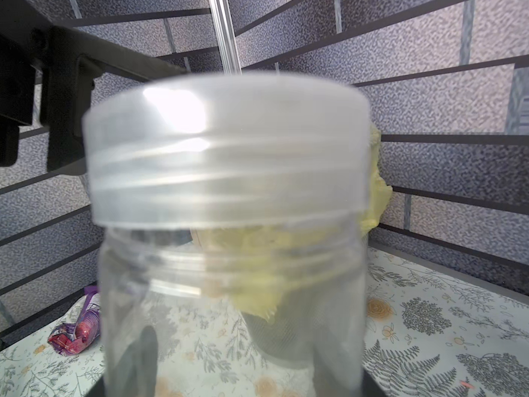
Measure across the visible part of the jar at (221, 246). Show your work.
Real size ≈ 6.4 cm
Endpoints: (102, 246), (365, 246)
Size in pixels = 365 - 102 = 263 px
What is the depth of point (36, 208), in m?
0.535
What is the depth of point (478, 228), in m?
0.405
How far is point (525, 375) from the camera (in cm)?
28.2
